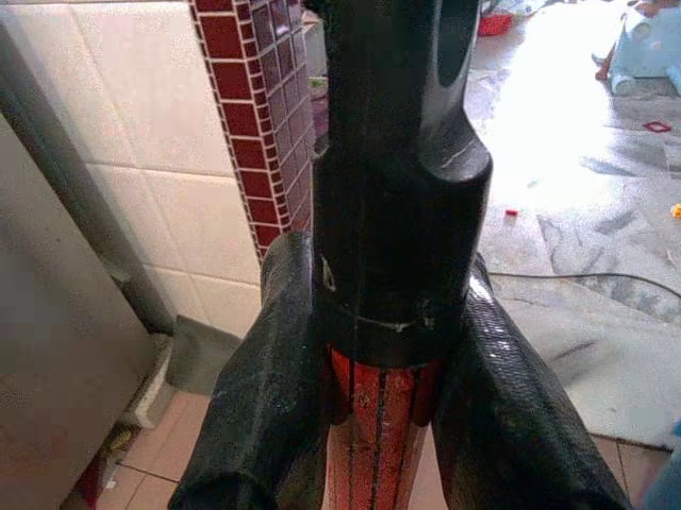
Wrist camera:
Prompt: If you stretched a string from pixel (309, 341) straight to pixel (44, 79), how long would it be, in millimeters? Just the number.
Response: 705

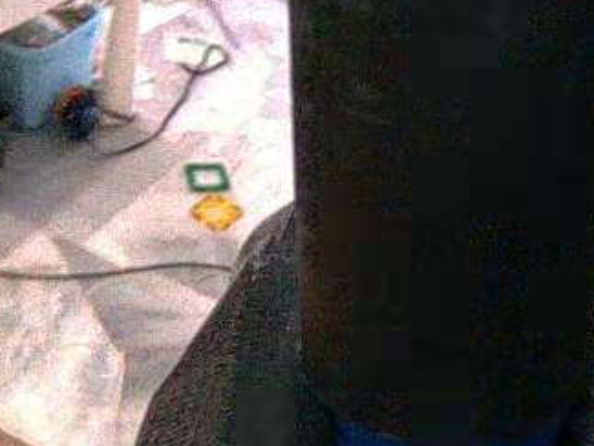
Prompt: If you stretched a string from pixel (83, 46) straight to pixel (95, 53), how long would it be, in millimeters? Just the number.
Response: 61

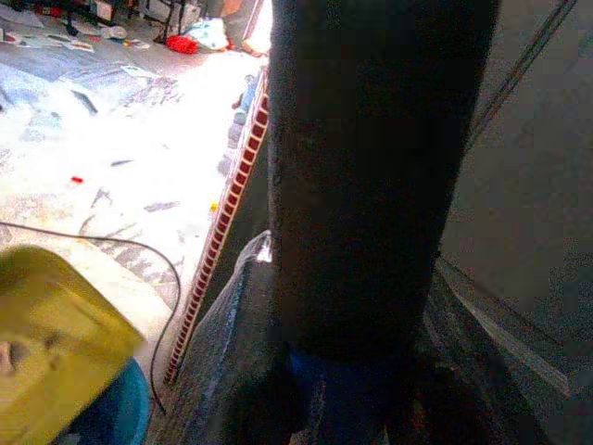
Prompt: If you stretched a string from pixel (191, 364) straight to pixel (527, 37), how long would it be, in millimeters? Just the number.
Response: 386

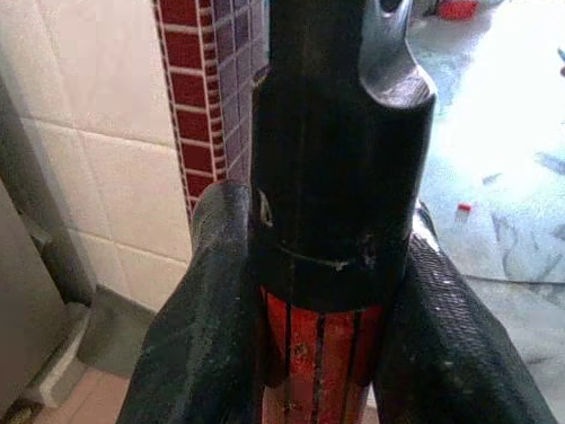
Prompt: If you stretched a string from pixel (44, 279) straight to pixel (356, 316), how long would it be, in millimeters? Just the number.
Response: 819

